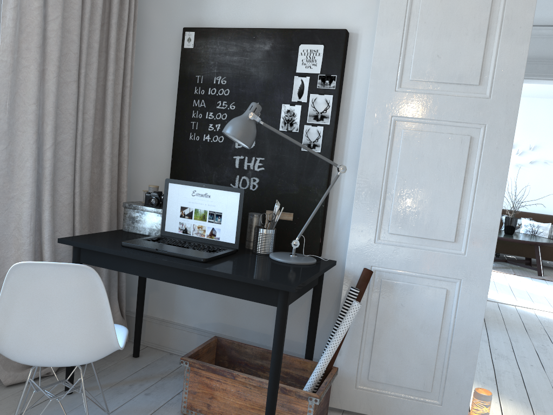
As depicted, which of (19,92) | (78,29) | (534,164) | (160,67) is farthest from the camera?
(534,164)

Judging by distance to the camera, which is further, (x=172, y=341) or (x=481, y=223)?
(x=172, y=341)

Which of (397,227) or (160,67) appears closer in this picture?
(397,227)

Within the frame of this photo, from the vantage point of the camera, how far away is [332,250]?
254cm

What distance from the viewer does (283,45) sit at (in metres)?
2.51

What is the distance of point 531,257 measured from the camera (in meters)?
7.62

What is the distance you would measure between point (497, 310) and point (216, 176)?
3466 millimetres

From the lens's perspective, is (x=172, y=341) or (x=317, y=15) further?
(x=172, y=341)

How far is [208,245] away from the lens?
2325 millimetres

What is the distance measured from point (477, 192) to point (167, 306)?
187 cm

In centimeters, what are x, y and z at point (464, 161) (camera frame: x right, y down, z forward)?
(86, -25, 219)

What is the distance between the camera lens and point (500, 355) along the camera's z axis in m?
3.52

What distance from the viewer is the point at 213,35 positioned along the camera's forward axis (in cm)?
265

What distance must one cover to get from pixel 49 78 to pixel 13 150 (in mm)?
373

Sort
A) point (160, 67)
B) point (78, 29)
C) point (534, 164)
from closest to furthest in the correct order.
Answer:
point (78, 29)
point (160, 67)
point (534, 164)

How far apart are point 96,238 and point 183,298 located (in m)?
0.78

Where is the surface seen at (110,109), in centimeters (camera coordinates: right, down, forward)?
(-91, -58, 261)

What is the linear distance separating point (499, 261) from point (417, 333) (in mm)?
5768

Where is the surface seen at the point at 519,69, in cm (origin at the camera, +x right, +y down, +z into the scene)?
(107, -64, 211)

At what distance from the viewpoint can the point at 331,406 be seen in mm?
2421

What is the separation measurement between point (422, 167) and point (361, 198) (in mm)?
312

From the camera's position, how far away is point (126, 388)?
2422 mm

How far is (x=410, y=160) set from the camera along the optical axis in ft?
7.34
